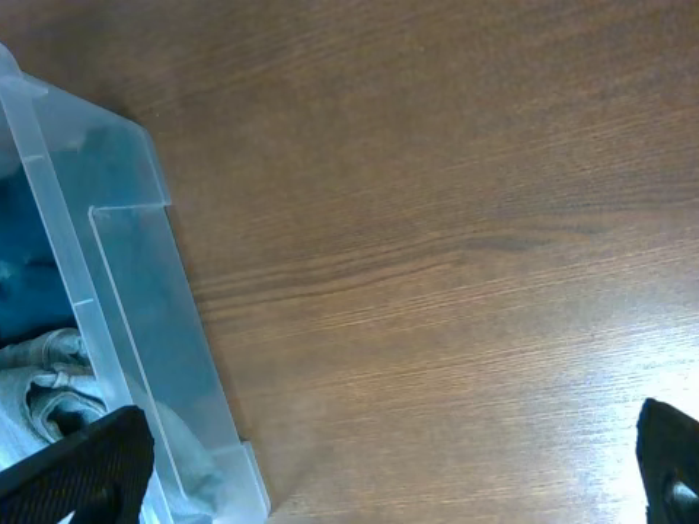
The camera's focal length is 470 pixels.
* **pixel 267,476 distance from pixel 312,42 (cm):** 34.9
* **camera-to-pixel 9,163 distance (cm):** 38.2
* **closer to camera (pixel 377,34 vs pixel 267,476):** pixel 377,34
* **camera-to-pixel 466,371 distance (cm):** 35.1
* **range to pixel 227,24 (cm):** 36.9
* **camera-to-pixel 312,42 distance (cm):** 35.4
